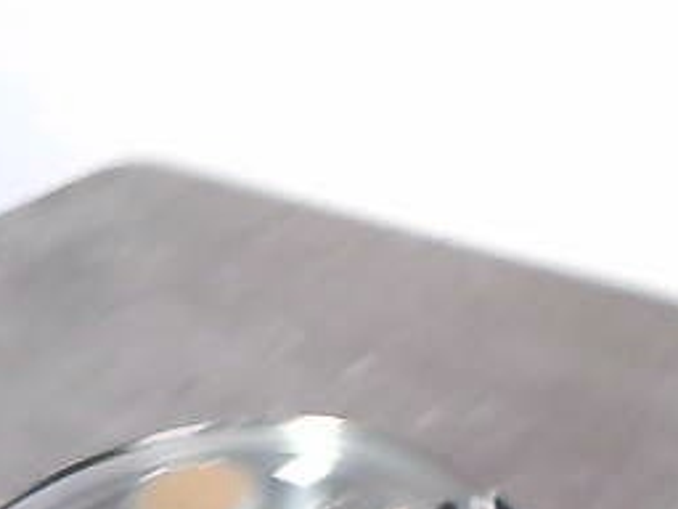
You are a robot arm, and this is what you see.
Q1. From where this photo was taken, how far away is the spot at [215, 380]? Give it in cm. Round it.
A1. Maybe 84 centimeters.

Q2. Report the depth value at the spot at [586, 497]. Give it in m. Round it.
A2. Estimated at 0.69 meters.

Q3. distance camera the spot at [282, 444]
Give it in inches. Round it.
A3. I'd say 21 inches.

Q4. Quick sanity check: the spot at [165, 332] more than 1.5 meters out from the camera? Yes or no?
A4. no

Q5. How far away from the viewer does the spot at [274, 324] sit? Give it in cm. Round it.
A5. Roughly 90 centimeters.

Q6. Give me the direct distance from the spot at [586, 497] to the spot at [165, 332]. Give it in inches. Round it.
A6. I get 14 inches.

